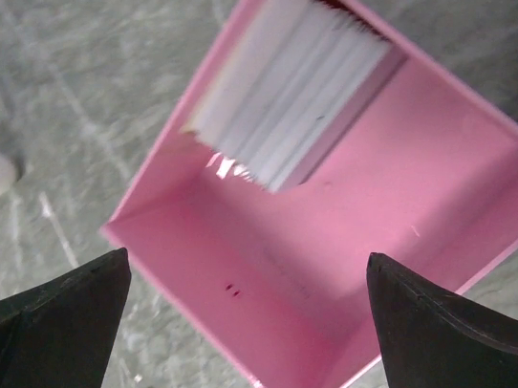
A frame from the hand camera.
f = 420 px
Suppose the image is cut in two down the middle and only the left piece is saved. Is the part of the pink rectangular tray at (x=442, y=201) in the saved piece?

no

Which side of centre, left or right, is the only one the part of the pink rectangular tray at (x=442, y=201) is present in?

right

